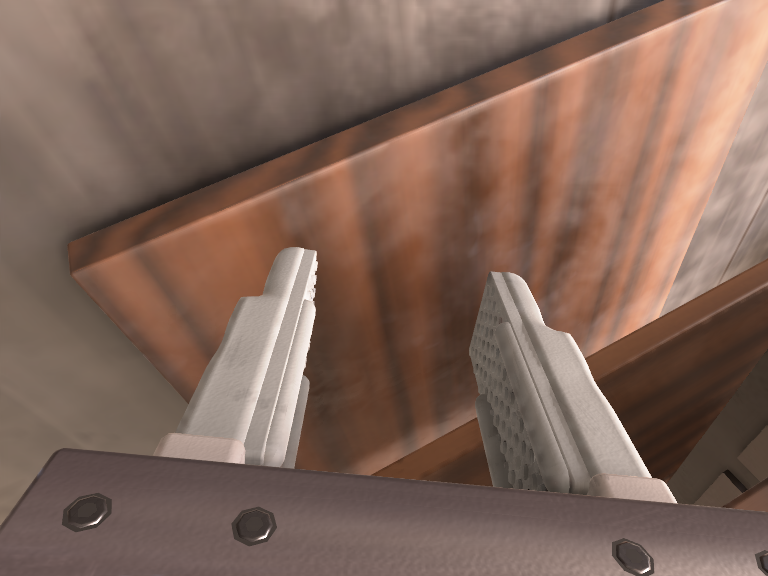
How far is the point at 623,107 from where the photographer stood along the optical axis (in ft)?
1.078

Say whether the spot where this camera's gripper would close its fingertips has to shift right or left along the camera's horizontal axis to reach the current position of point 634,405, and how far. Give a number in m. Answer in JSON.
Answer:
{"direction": "right", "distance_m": 0.132}

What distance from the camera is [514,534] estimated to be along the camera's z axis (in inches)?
2.41

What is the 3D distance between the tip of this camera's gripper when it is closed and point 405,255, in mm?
178

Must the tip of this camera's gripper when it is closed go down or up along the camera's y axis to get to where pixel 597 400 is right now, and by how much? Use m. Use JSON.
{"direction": "down", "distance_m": 0.017}

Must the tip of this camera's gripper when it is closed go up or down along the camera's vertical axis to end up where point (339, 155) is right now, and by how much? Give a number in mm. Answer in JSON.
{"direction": "up", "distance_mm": 71}

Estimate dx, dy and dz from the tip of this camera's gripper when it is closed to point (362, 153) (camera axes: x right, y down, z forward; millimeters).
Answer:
(-15, -72, 111)

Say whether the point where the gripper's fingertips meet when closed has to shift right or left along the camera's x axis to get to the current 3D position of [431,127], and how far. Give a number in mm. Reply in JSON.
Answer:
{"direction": "right", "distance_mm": 21}

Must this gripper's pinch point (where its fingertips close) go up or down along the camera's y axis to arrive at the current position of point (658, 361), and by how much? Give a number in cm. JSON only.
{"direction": "down", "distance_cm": 3.1}

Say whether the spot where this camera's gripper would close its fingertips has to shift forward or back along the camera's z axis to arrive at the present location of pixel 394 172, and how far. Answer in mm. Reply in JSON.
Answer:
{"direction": "forward", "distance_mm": 127}

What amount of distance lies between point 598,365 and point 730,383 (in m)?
0.183

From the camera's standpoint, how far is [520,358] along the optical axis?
11.2 centimetres

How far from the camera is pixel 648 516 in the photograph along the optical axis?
6.6 cm

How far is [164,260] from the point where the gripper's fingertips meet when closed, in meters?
0.149

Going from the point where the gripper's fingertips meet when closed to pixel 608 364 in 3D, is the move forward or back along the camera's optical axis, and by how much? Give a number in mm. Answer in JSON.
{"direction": "forward", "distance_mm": 82}

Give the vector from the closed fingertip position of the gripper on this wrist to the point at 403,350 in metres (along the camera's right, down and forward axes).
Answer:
(0.011, 0.043, 0.247)

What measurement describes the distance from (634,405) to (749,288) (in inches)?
3.22

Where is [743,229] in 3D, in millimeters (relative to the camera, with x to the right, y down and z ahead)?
(430, -70, 629)

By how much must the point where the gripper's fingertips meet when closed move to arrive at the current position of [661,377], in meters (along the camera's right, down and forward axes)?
(0.140, 0.042, 0.119)

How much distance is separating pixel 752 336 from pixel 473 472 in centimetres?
18.8
